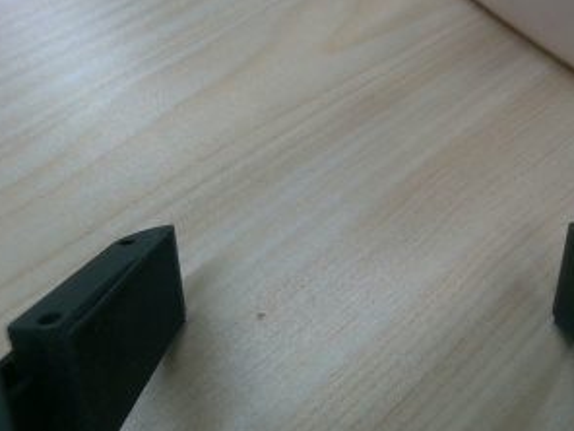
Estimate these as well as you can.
| camera-to-spot at (53, 51) distance | 148 mm |
| camera-to-spot at (476, 189) distance | 111 mm |
| camera-to-spot at (553, 80) distance | 128 mm |
| camera-to-spot at (487, 103) distance | 125 mm |
